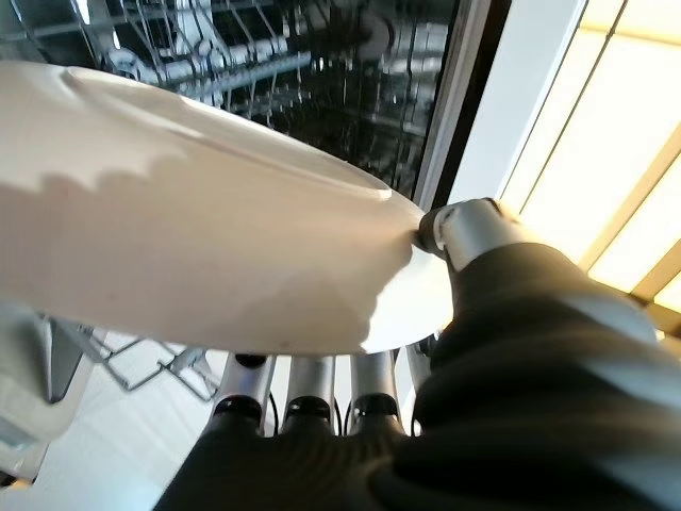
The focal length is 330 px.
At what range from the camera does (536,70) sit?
0.255 m

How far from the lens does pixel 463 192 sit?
1.092ft

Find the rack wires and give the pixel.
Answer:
(265, 64)

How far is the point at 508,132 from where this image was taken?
28.7 centimetres

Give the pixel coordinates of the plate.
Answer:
(202, 245)

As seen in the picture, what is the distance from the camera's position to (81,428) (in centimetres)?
93.4

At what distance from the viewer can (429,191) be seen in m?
0.359
